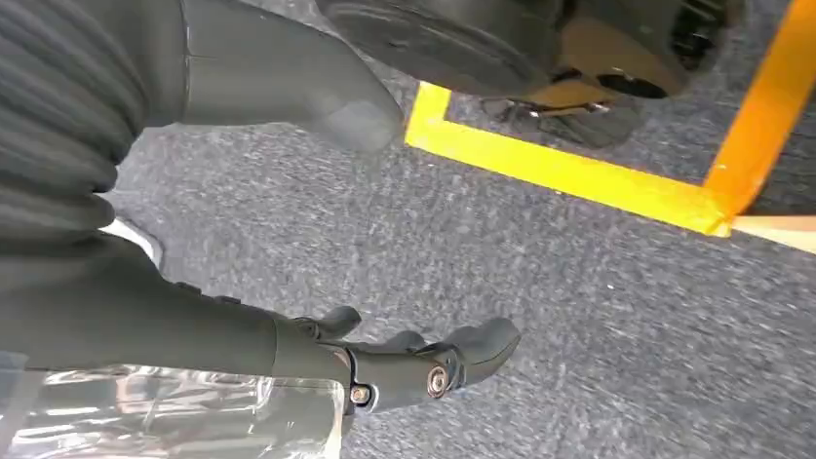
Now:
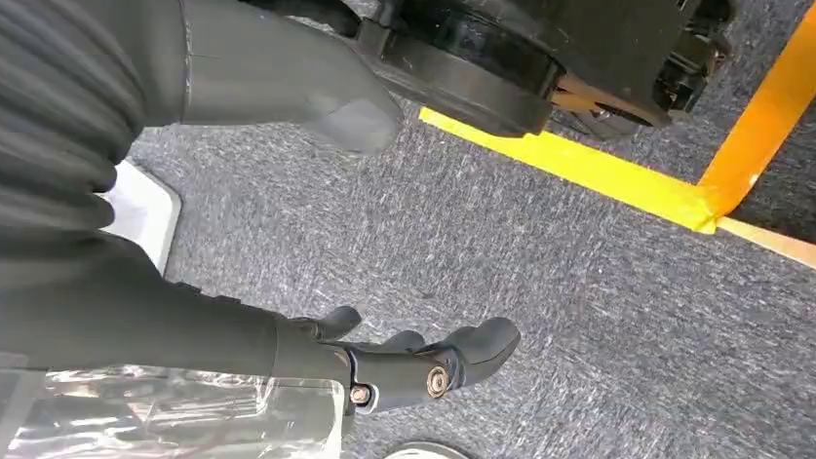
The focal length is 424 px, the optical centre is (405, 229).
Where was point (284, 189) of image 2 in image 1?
[268, 228]
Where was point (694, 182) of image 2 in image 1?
[699, 183]
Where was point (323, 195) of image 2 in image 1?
[309, 230]
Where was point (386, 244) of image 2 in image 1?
[378, 276]
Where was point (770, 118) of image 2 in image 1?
[771, 110]
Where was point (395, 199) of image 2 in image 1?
[385, 228]
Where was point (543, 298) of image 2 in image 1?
[551, 322]
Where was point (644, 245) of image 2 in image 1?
[655, 254]
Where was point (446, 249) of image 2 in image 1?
[443, 278]
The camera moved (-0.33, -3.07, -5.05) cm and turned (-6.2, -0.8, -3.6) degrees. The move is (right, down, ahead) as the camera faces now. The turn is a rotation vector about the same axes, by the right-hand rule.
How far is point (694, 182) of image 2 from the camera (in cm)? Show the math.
Same point in image 1: (699, 183)
Lens distortion: small
With the camera's turn undone = (699, 183) rotated by (6.2, 0.8, 3.6) degrees = (716, 155)
Disparity in y = 155 − 182 = -27 px
Pixels from centre = 155 − 229 = -74 px
Depth = (focal length × move down − pixels from centre × move ahead) / disparity = (424 × (-3.07) − (-74) × (-5.05)) / (-27) = (-1301.68 − 373.7) / (-27) = -1675.38 / (-27) = 62.1 cm
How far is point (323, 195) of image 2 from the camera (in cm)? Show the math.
Same point in image 1: (309, 230)
Lens distortion: small
With the camera's turn undone = (309, 230) rotated by (6.2, 0.8, 3.6) degrees = (316, 178)
Disparity in y = 178 − 195 = -17 px
Pixels from centre = 178 − 229 = -51 px
Depth = (focal length × move down − pixels from centre × move ahead) / disparity = (424 × (-3.07) − (-51) × (-5.05)) / (-17) = (-1301.68 − 257.55) / (-17) = -1559.23 / (-17) = 91.7 cm
